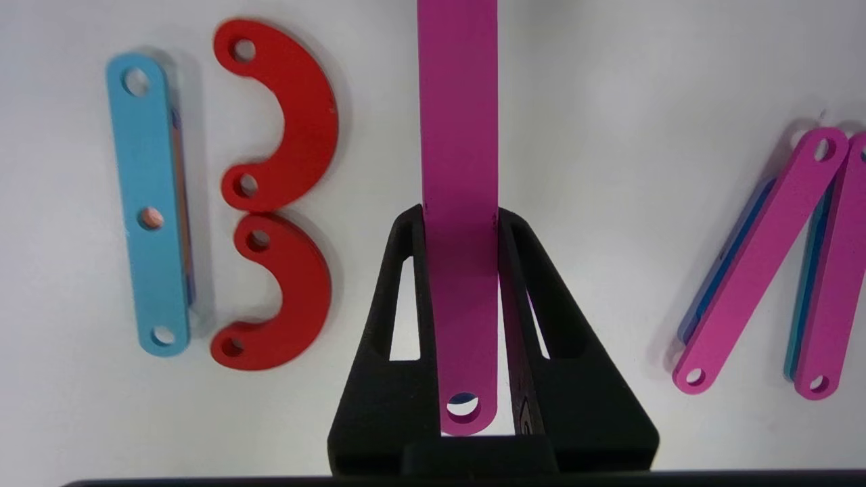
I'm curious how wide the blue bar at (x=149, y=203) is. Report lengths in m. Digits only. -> 0.022
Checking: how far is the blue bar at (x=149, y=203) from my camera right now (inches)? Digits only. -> 6.6
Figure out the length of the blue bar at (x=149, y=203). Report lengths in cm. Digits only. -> 11.9
